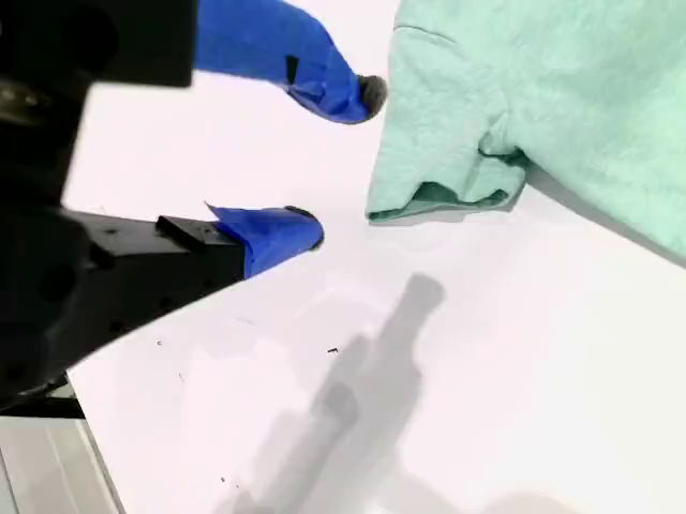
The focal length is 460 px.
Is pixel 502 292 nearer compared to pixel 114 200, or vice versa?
pixel 502 292

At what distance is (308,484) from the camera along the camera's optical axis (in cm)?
17.4

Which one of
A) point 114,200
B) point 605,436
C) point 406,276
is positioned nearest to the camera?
point 605,436

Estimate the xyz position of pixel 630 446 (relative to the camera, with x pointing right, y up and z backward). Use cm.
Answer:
(6.7, -5.5, -12.0)

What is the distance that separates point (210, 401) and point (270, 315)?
0.054 metres

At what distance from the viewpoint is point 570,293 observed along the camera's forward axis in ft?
0.450

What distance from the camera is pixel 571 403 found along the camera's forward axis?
0.130 m

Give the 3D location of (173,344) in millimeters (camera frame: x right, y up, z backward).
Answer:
(-103, -57, -249)

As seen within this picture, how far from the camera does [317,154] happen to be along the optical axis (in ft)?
0.725

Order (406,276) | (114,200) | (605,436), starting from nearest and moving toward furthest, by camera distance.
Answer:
(605,436) → (406,276) → (114,200)

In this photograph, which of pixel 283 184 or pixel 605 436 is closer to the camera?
pixel 605 436

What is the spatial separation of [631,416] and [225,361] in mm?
167

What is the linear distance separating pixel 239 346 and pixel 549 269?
14.4 cm

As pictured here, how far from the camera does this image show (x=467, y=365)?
15.0 cm

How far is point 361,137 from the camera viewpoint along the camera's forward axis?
0.206m

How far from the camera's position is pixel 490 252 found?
0.511ft

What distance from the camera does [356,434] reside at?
16.7cm

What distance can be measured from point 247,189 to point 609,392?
194 millimetres

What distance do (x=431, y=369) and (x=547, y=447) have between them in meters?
0.041

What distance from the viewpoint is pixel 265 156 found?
0.246 metres

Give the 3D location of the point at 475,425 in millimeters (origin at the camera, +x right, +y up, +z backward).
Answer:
(33, -60, -143)

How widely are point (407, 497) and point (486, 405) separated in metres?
0.042

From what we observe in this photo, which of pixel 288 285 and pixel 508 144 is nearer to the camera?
pixel 508 144
